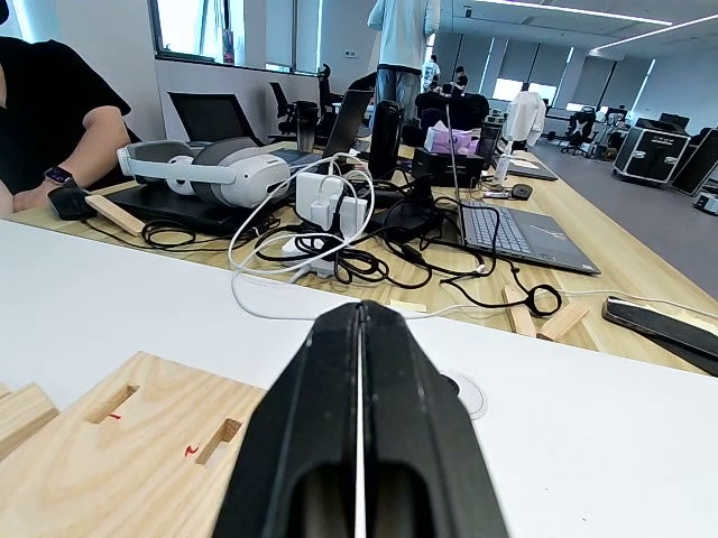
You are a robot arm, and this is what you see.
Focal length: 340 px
[request] the depth at the point at column 48, row 342, in cm? Tell me briefly.
[reply] It's 32 centimeters away.
[request] the depth at the point at column 145, row 263, in cm? Tell me briefly.
[reply] It's 45 centimeters away.
[request] the depth at the point at column 38, row 392, in cm? Tell me briefly.
[reply] It's 25 centimeters away.
[request] the depth at the point at column 310, row 241, in cm? Tell me briefly.
[reply] It's 53 centimeters away.
[request] the depth at the point at column 527, row 516, in cm? Tell me briefly.
[reply] It's 24 centimeters away.
[request] the depth at the point at column 499, row 373, in cm? Tell me briefly.
[reply] It's 35 centimeters away.
[request] Give me the depth of the point at column 650, row 315. Answer in cm. Tell me briefly.
[reply] I'd estimate 49 centimeters.
